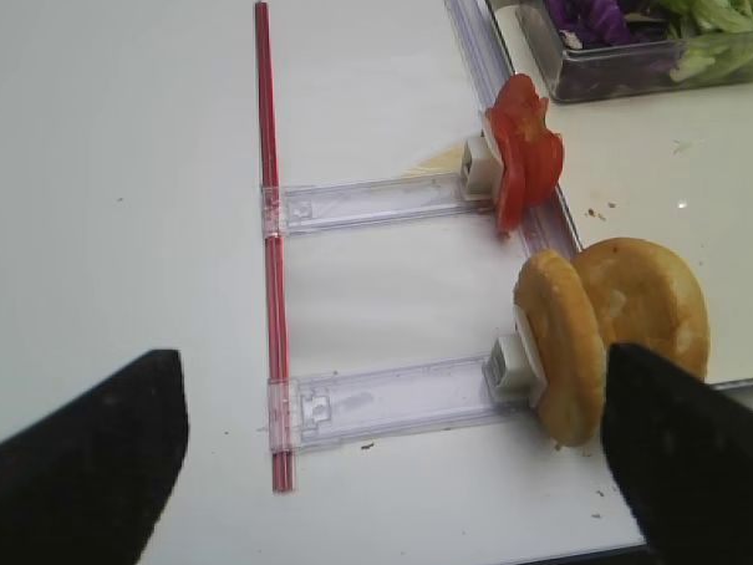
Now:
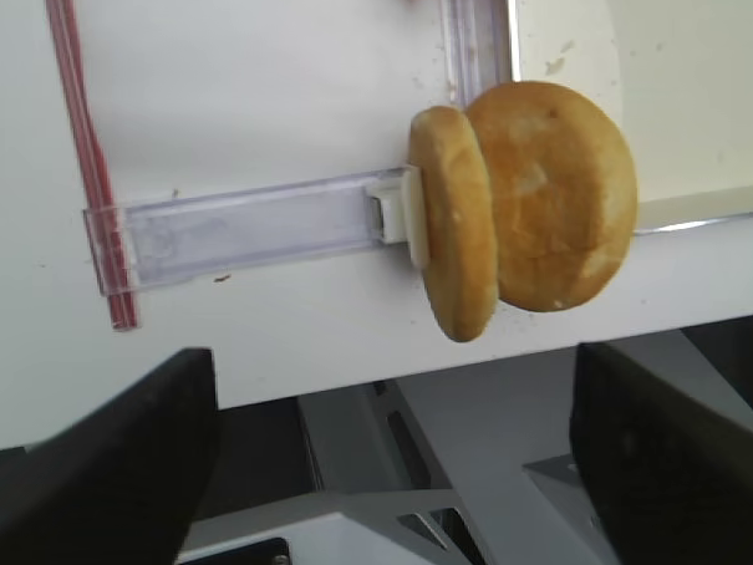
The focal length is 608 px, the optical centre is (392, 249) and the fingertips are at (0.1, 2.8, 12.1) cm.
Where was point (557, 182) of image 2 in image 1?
[633, 294]
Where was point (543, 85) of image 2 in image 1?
[603, 242]
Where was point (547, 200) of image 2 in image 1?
[631, 312]
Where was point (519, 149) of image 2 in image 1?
[600, 287]
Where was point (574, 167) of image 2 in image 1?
[641, 275]
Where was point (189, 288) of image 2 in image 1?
[340, 454]
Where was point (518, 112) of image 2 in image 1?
[592, 263]
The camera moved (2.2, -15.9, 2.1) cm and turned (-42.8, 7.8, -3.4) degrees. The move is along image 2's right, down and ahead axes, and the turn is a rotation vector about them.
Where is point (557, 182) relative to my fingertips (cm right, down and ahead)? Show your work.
Match in image 1: (633, 294)
Lens distortion: small
With the camera's turn undone = (633, 294) rotated by (42.8, -7.8, 3.4) degrees = (598, -207)
Disparity in y = -207 - 182 = -389 px
Pixels from centre = -207 - 249 = -456 px
Depth = (focal length · move down - pixels from centre · move ahead) / disparity = (608 · (-15.9) - (-456) · 2.1) / (-389) = (-9667.2 - (-957.6)) / (-389) = -8709.6 / (-389) = 22.4 cm
Right of the camera = (x - centre x) · depth / focal length = (557 - 392) · 22.4 / 608 = 6.1 cm
Down from the camera = (y - centre y) · depth / focal length = (182 - 249) · 22.4 / 608 = -2.5 cm
Offset = (right, down, depth) - fingertips = (6.1, -2.5, 22.4) - (0.1, 2.8, 12.1) = (6.0, -5.3, 10.3) cm
Between the fingers? no
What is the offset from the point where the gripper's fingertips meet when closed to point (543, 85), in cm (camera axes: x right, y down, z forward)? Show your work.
Match in image 1: (603, 242)
Lens distortion: small
With the camera's turn undone = (603, 242) rotated by (42.8, -7.8, 3.4) degrees = (584, -295)
Disparity in y = -295 - 85 = -380 px
Pixels from centre = -295 - 249 = -544 px
Depth = (focal length · move down - pixels from centre · move ahead) / disparity = (608 · (-15.9) - (-544) · 2.1) / (-380) = (-9667.2 - (-1142.4)) / (-380) = -8524.8 / (-380) = 22.4 cm
Right of the camera = (x - centre x) · depth / focal length = (543 - 392) · 22.4 / 608 = 5.6 cm
Down from the camera = (y - centre y) · depth / focal length = (85 - 249) · 22.4 / 608 = -6.0 cm
Offset = (right, down, depth) - fingertips = (5.6, -6.0, 22.4) - (0.1, 2.8, 12.1) = (5.5, -8.8, 10.3) cm
Between the fingers? no
